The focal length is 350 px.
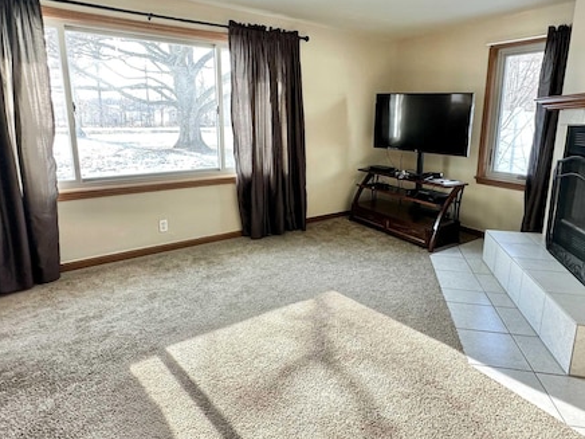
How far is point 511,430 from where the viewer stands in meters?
1.50

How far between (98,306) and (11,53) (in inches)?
71.2

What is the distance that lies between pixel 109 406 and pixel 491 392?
1.75m

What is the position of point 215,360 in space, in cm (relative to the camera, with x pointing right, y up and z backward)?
(-40, -73, -199)

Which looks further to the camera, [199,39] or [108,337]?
[199,39]

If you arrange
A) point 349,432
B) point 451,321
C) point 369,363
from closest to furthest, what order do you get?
point 349,432 → point 369,363 → point 451,321

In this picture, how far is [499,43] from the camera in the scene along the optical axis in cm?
314

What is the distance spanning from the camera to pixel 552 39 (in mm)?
2651

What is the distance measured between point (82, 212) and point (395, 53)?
155 inches

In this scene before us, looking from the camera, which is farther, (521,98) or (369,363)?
(521,98)

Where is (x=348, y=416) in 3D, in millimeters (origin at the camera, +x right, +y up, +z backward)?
(247, -834, -1604)

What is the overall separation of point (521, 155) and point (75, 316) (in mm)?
3981

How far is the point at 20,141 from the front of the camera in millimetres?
2546

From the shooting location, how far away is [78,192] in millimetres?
2926

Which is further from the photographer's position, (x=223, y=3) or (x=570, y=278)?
(x=223, y=3)

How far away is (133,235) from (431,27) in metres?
3.72

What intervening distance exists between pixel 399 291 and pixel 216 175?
6.75 feet

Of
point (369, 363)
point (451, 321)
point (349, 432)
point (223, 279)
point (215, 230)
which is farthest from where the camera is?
point (215, 230)

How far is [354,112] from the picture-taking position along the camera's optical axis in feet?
14.0

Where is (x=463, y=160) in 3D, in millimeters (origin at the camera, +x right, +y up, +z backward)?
(1938, 678, -3779)

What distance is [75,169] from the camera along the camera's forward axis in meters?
2.93

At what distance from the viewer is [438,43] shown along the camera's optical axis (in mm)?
3744

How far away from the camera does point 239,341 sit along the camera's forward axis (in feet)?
7.01
